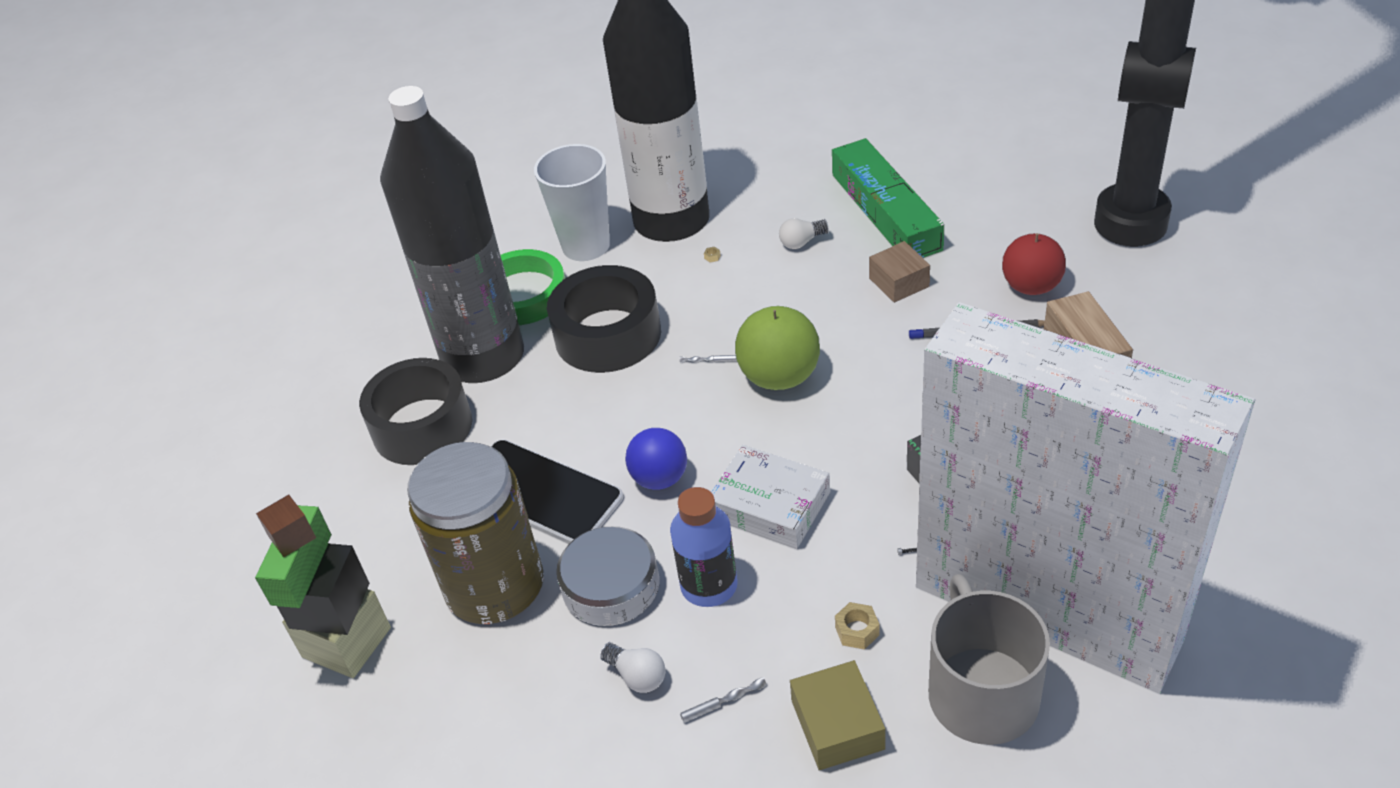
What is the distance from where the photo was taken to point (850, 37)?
1.719 metres

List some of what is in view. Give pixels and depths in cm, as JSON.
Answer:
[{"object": "block", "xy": [295, 567], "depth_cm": 100.4}]

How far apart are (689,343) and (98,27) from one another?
1.173m

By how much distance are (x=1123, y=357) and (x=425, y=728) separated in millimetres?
609

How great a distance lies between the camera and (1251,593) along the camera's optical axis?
106.6cm

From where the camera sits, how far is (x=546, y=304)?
1378 mm

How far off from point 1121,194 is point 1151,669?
55.8cm

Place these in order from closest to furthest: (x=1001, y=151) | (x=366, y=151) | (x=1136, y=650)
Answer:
(x=1136, y=650) < (x=1001, y=151) < (x=366, y=151)

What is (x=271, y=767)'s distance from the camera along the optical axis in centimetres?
104.1

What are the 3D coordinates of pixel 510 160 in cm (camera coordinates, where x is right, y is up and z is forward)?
(-23.1, 28.5, 159.7)

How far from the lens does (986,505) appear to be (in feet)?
3.208

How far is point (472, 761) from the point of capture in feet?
3.370

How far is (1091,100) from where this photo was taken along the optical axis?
156.8 centimetres

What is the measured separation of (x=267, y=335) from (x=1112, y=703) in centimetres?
93.1

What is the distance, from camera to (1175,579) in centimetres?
91.5

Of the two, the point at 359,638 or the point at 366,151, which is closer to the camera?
the point at 359,638

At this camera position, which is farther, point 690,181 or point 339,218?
point 339,218

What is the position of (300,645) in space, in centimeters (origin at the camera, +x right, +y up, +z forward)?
(-33.3, -21.0, 109.2)
